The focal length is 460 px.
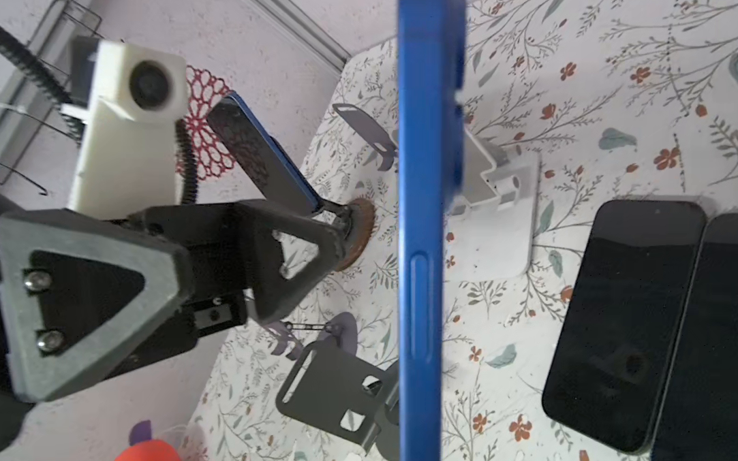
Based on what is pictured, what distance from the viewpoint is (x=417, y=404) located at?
0.074 m

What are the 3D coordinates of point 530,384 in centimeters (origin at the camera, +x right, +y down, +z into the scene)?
(11.5, 10.2, 30.8)

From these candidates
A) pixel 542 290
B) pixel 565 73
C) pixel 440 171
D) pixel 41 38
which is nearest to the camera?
pixel 440 171

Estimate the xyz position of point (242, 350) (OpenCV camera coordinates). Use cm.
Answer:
(-18.1, 16.6, 69.5)

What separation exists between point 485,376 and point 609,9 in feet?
1.051

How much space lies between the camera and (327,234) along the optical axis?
233 mm

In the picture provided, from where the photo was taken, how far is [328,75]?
3.015ft

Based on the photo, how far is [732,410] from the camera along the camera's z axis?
0.205 meters

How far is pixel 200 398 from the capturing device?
816mm

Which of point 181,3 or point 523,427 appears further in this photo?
point 181,3

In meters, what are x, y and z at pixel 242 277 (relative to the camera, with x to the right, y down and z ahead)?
(-0.070, 0.026, 0.272)

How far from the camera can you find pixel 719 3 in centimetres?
30.7

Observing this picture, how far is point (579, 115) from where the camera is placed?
369 mm

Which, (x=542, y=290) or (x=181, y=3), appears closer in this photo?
(x=542, y=290)

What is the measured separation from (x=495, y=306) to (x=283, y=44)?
67.9 centimetres

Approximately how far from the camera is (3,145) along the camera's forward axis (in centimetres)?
65.1

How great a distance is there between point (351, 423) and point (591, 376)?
0.604 feet

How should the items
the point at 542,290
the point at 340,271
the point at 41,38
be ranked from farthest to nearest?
the point at 41,38 > the point at 340,271 > the point at 542,290

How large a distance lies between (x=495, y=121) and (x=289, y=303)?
295 millimetres

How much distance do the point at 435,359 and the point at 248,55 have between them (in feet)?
2.783

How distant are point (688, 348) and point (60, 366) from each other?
287mm

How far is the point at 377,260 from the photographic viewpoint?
1.696 ft

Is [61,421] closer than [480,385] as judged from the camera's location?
No
